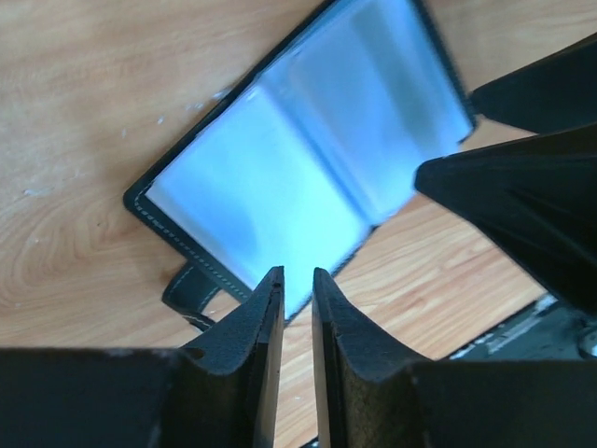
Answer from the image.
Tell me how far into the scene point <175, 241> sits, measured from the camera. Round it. 0.17 m
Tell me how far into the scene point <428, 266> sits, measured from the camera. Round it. 0.25 m
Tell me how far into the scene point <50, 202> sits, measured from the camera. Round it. 0.15 m
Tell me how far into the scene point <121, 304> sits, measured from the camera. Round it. 0.17 m
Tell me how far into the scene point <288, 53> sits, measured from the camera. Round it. 0.16 m
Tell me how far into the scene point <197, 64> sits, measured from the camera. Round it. 0.16 m
